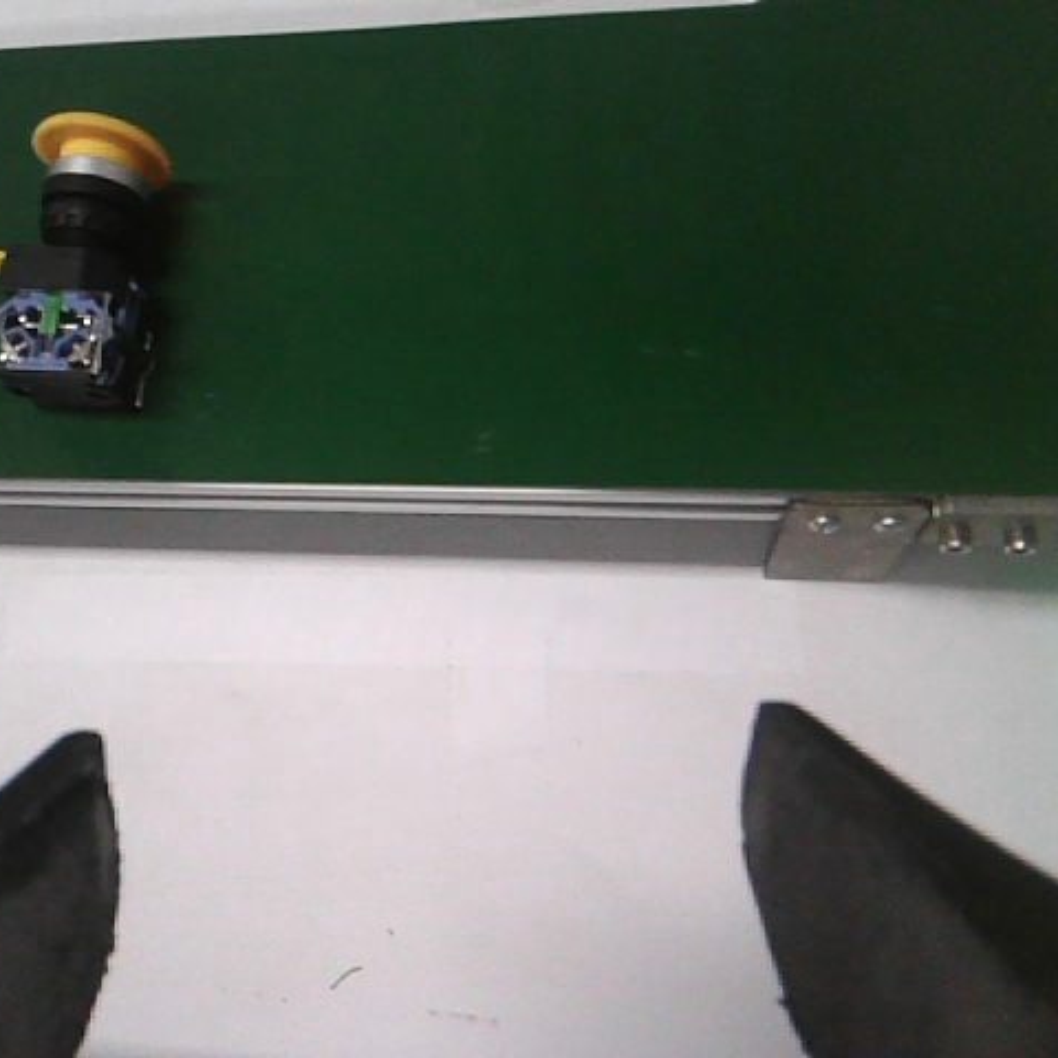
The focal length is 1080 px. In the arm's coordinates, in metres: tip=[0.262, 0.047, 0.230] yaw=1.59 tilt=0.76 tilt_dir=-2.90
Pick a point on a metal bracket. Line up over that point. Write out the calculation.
Metal bracket: pixel (845, 538)
Where the gripper would land: (591, 882)
Error right in the image: about 0.078 m
Error up in the image: about 0.080 m
Image right, in the arm's axes = (cos(yaw), sin(yaw)) = (cos(1.59), sin(1.59)) = (-0.019, 1.000)
Image up, in the arm's axes = (-sin(yaw), cos(yaw)) = (-1.000, -0.019)
Move = error right * image right + error up * image up = 0.078 * (-0.019, 1.000) + 0.080 * (-1.000, -0.019) = (-0.081, 0.076) m
Goal = tip + move = (0.262, 0.047) + (-0.081, 0.076) = (0.181, 0.123) m
Length of the move = sqrt((-0.081)^2 + 0.076^2) = 0.111 m
Lined up before moving (within 0.02 m)? 0.111 >= 0.02, so no
